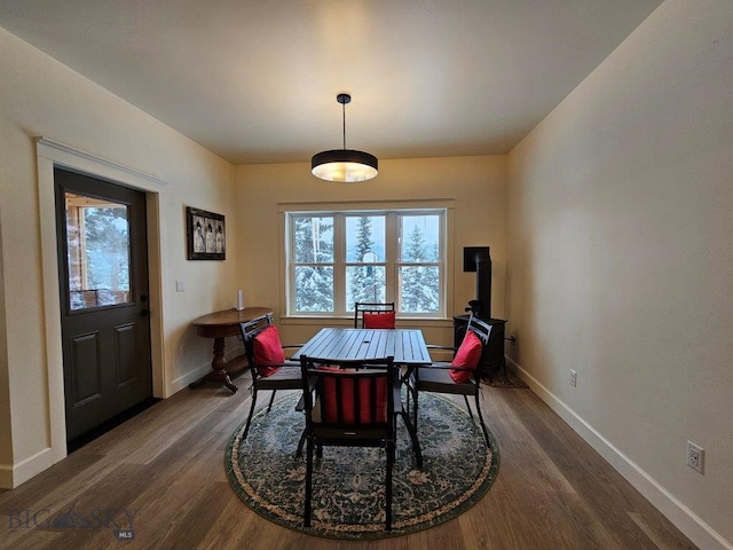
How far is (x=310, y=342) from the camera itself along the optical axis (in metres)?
2.62

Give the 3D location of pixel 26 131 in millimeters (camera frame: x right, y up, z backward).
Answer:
(-2078, 880, -1916)

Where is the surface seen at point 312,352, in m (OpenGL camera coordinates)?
(-0.40, -0.56, -2.28)

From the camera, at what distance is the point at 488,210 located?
3.99 meters

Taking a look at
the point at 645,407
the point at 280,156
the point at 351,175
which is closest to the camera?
the point at 645,407

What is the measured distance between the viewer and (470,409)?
2.62 metres

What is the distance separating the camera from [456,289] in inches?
160

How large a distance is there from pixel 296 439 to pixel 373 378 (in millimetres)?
1192

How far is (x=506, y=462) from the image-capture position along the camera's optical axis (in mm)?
2066

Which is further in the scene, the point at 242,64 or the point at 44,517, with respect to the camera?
the point at 242,64

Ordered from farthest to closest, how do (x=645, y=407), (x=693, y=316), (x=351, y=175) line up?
(x=351, y=175)
(x=645, y=407)
(x=693, y=316)

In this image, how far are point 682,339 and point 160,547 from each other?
8.84 feet

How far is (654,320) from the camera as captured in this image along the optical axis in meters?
1.72

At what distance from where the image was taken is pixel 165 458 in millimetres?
2123

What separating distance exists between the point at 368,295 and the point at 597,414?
109 inches

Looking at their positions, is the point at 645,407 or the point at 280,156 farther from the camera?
the point at 280,156

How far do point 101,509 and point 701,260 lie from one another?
3267 millimetres

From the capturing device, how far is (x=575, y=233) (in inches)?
97.6

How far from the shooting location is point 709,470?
1.42 m

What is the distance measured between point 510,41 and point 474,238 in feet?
7.81

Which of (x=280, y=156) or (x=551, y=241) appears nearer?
(x=551, y=241)

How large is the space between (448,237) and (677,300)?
2.60m

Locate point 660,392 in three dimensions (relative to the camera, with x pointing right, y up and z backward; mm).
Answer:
(1582, -632, -1686)
